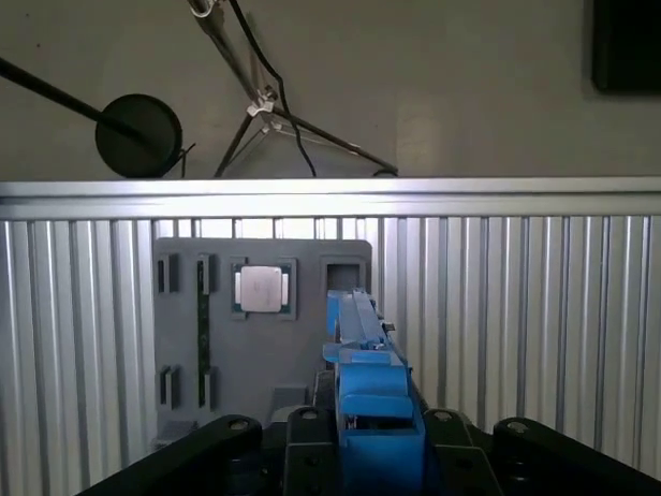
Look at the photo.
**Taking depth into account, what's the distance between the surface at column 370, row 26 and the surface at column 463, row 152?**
Close to 17.5 in.

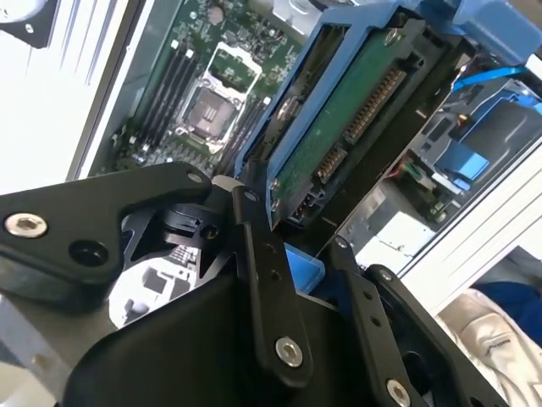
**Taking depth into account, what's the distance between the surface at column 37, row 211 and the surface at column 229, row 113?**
Close to 17.2 in.

